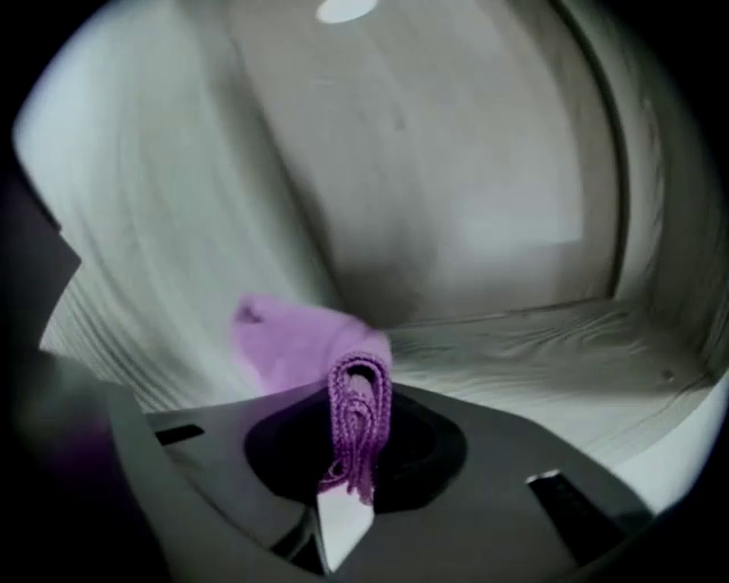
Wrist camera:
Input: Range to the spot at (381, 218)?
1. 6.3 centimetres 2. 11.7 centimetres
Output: 2.
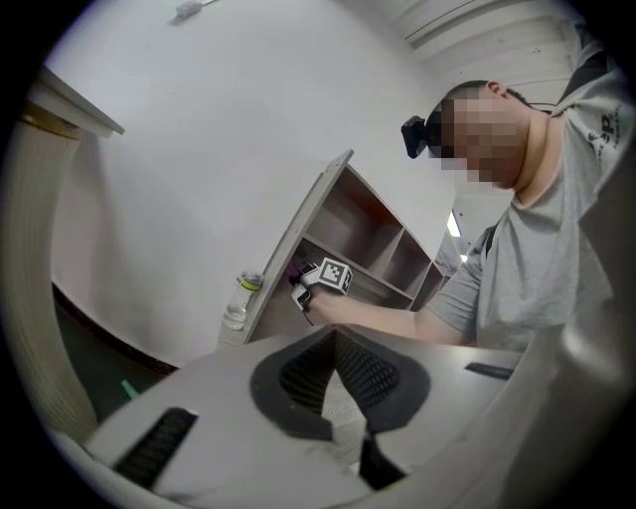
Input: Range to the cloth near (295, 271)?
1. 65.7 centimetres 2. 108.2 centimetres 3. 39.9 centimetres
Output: 3.
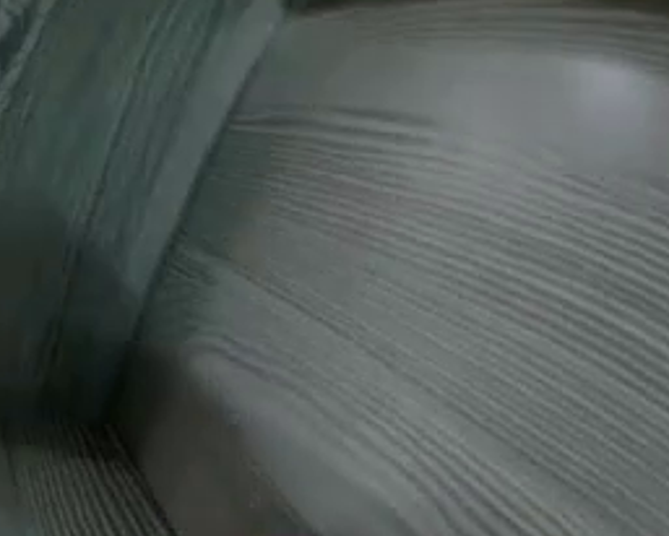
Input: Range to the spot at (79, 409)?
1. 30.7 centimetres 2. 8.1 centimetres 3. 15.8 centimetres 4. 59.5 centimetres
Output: 3.
